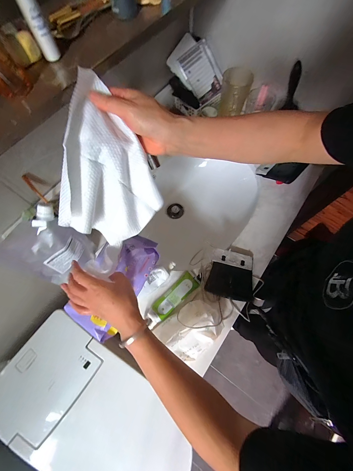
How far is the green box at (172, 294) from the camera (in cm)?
49.2
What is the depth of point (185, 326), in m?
0.426
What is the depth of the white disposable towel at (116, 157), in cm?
29.8
